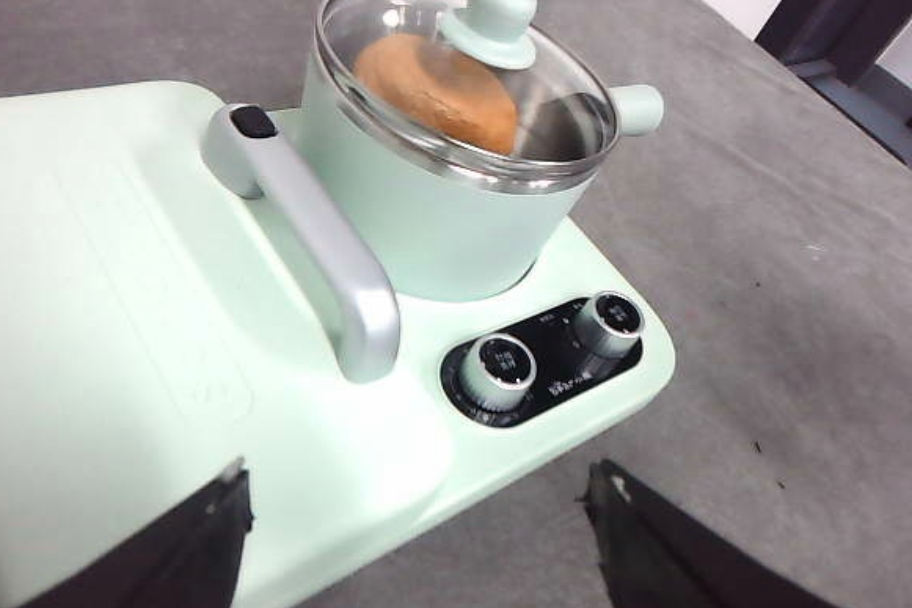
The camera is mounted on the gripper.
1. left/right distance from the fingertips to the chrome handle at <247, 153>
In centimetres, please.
left by 7.5 centimetres
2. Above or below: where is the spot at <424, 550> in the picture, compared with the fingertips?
below
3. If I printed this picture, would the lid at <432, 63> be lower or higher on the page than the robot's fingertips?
higher
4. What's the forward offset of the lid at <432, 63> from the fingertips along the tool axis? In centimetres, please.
approx. 27.4 centimetres
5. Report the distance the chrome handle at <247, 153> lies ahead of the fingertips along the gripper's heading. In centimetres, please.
approx. 20.3 centimetres
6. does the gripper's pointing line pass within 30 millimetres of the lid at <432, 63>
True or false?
false
